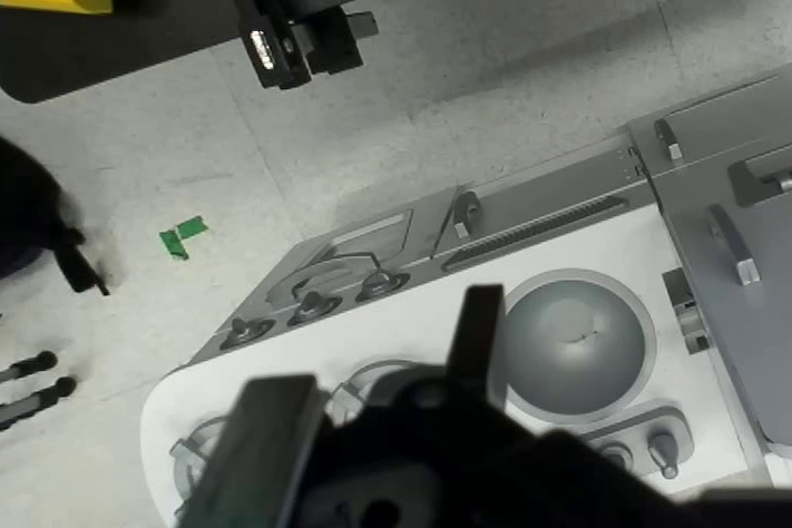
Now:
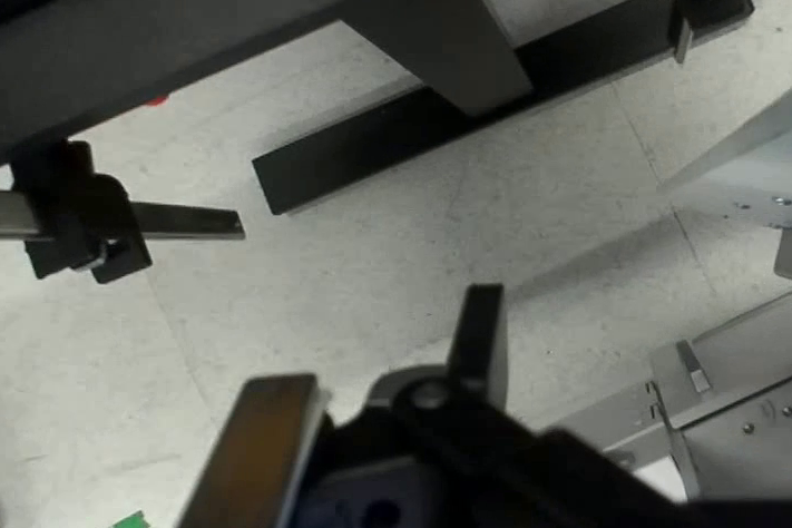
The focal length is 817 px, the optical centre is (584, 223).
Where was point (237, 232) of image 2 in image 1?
[377, 30]
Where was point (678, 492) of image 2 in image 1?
[661, 229]
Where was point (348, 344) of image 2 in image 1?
[374, 95]
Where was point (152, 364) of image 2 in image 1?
[203, 98]
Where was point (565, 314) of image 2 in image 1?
[559, 85]
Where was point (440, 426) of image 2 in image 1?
on the gripper
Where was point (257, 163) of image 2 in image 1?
out of view
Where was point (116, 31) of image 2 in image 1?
out of view
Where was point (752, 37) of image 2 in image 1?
out of view
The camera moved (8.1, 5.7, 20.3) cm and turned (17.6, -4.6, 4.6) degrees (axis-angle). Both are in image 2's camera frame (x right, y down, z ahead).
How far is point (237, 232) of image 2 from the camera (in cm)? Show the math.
Same point in image 1: (377, 30)
Lens distortion: small
With the camera's turn undone = (377, 30) rotated by (-17.6, 4.6, -4.6) degrees = (445, 299)
Shift in x = 445 − 237 = 208 px
Pixels from centre = 445 − 584 = -139 px
Depth = (focal length × move right − pixels from centre × move ahead) ÷ shift = (817 × 8.1 − (-139) × 20.3) ÷ 208 = (6617.7 − (-2821.7)) ÷ 208 = 9439.4 ÷ 208 = 45.4 cm
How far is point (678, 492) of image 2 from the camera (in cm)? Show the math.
Same point in image 1: (661, 229)
Lens distortion: small
With the camera's turn undone = (661, 229) rotated by (-17.6, 4.6, -4.6) degrees = (745, 481)
Shift in x = 745 − 678 = 67 px
Pixels from centre = 745 − 584 = 161 px
Depth = (focal length × move right − pixels from centre × move ahead) ÷ shift = (817 × 8.1 − 161 × 20.3) ÷ 67 = (6617.7 − 3268.3) ÷ 67 = 3349.4 ÷ 67 = 50.0 cm
